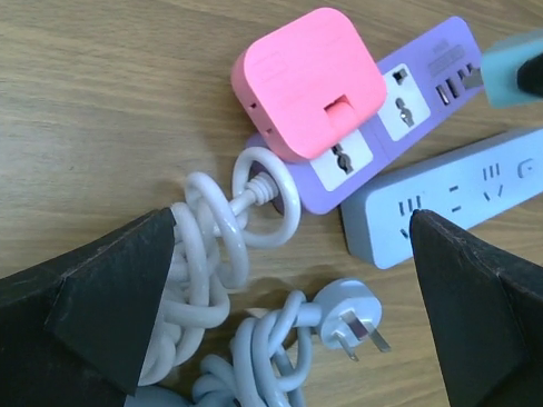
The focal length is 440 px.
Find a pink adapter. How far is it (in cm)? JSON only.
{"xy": [307, 81], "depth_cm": 18.9}
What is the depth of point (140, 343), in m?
0.12
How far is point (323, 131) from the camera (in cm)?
19.1
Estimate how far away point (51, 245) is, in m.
0.18
